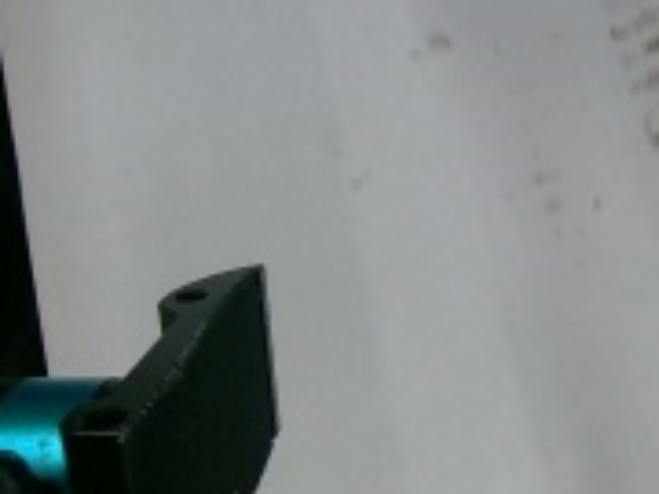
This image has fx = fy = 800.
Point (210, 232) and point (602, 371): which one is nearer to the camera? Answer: Point (602, 371).
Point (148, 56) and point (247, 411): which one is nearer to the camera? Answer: Point (247, 411).
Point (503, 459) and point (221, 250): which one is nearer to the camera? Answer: Point (503, 459).
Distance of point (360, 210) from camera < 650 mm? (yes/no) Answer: Yes.
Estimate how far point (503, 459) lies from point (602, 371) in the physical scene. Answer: 43 mm.
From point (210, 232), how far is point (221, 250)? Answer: 8 mm.
